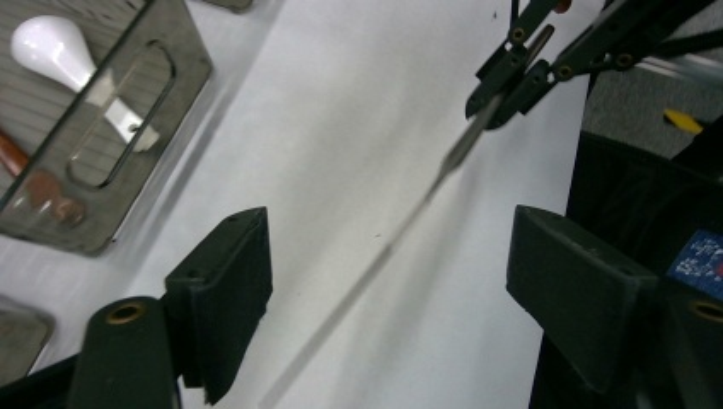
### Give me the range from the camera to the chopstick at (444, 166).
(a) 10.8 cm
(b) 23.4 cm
b

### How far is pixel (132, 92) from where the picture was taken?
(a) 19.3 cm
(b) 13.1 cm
a

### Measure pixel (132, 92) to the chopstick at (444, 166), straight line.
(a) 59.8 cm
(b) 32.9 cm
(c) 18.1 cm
c

